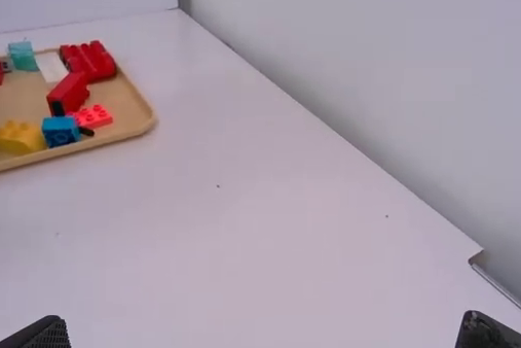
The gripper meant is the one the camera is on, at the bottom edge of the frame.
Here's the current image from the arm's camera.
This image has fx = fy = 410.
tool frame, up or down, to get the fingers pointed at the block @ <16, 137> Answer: Down
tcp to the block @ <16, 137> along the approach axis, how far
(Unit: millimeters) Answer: About 336 mm
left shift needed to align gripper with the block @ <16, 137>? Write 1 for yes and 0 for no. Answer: 1
